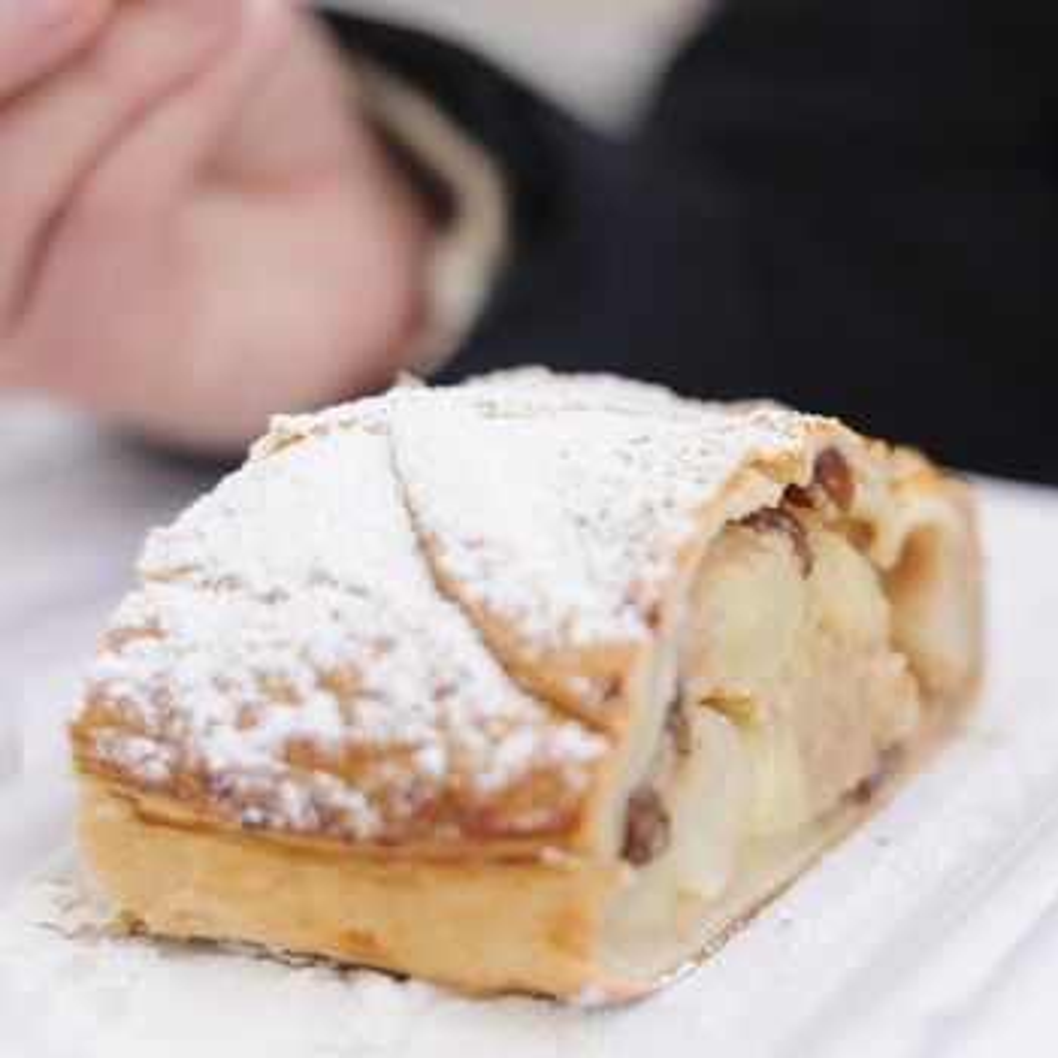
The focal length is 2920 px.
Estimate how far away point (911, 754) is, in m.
0.427
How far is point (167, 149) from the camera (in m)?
0.471
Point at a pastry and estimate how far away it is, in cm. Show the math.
Pixel: (518, 678)
Endpoints: (83, 778), (971, 578)
Size in pixels = √((971 - 83)² + (778 - 578)²) = 910 px
Real size ≈ 11.5 cm
Distance = focal length · real size / size in pixels = 2920 · 11.5 / 910 = 36.9 cm
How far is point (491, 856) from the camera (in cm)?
35.0
